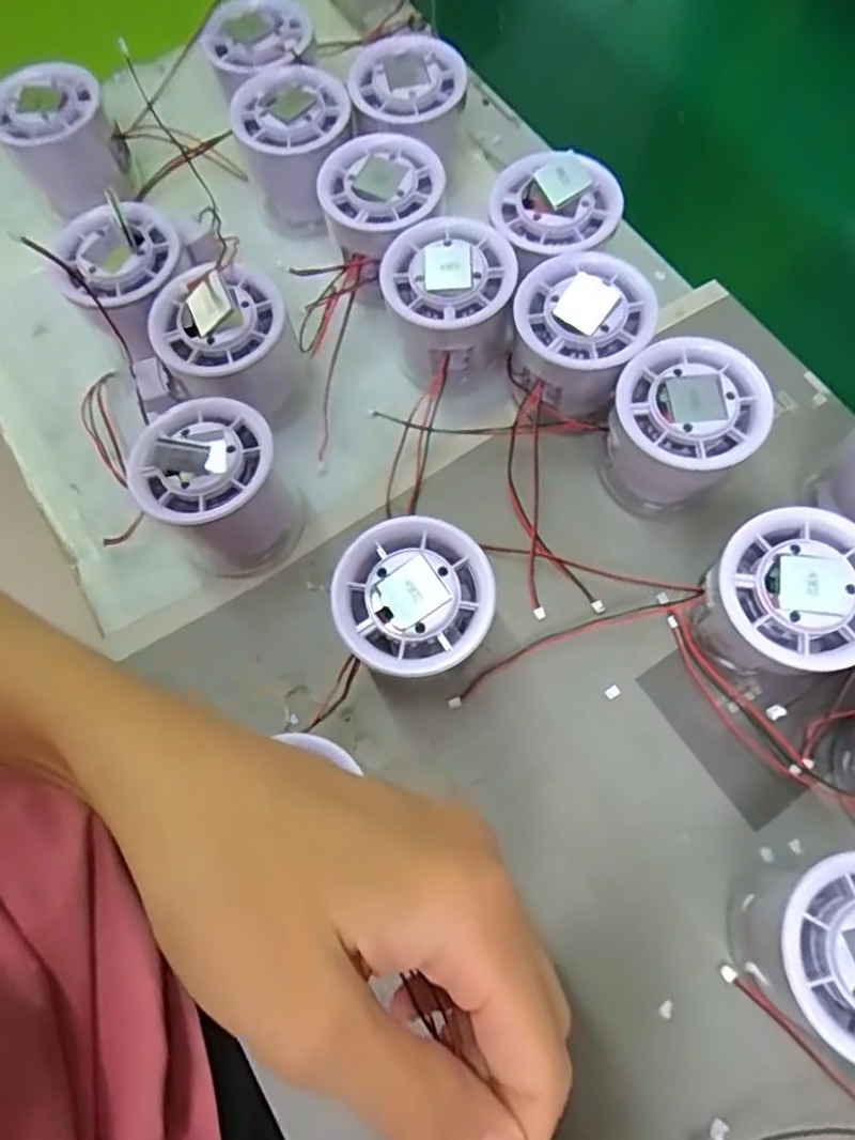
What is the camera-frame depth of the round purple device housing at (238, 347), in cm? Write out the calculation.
Edges: (165, 286), (288, 421)
Actual size across the line of sight ≈ 8.1 cm
Apparent size = √((288 − 165)² + (421 − 286)²) = 183 px
Focal length ≈ 690 px
Distance from the camera = focal length × actual size / apparent size = 690 × 8.1 / 183 = 30.5 cm
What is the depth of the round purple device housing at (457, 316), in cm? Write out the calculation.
Edges: (450, 216), (451, 394)
Actual size across the line of sight ≈ 8.1 cm
Apparent size = √((451 − 450)² + (394 − 216)²) = 178 px
Distance from the camera = focal length × actual size / apparent size = 690 × 8.1 / 178 = 31.4 cm
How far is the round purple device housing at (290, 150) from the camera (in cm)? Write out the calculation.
Edges: (292, 65), (292, 234)
Actual size across the line of sight ≈ 8.8 cm
Apparent size = 234 − 65 = 169 px
Distance from the camera = focal length × actual size / apparent size = 690 × 8.8 / 169 = 35.9 cm
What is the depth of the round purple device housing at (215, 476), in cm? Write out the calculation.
Edges: (172, 407), (259, 572)
Actual size across the line of sight ≈ 7.7 cm
Apparent size = √((259 − 172)² + (572 − 407)²) = 187 px
Distance from the camera = focal length × actual size / apparent size = 690 × 7.7 / 187 = 28.4 cm
